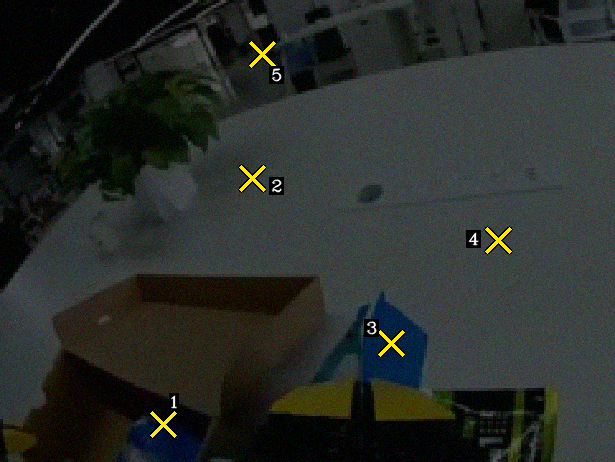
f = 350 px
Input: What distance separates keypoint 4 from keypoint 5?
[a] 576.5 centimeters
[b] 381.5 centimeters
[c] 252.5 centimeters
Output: [a]
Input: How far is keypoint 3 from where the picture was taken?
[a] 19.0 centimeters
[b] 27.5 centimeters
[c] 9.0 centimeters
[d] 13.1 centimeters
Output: [d]
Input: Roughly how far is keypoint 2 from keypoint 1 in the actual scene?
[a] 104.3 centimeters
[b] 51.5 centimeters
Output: [b]
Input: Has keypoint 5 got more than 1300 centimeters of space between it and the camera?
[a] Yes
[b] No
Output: [b]
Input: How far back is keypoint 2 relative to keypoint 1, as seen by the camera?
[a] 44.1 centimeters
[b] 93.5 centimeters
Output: [a]
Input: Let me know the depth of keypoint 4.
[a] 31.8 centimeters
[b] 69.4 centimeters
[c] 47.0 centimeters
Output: [a]
